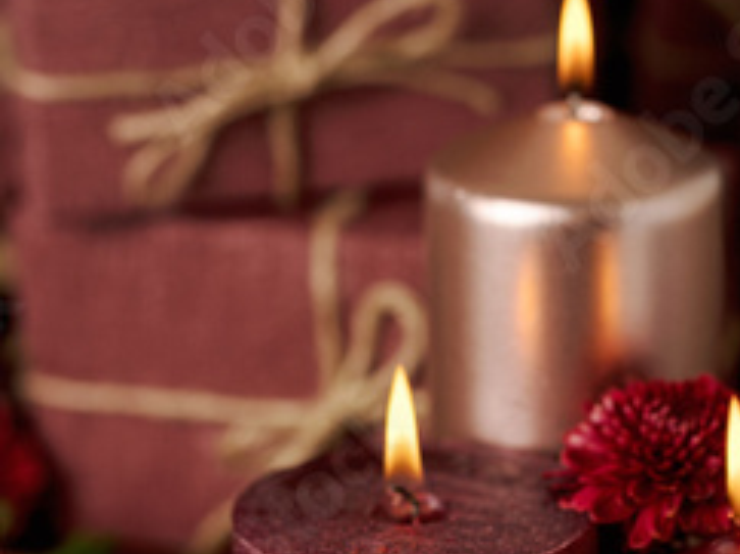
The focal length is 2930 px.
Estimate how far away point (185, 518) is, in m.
0.806
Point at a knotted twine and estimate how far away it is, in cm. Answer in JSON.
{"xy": [295, 68], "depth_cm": 78.2}
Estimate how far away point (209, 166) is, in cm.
78.9
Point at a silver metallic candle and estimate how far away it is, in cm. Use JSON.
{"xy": [570, 258], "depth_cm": 63.3}
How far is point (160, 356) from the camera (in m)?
0.796
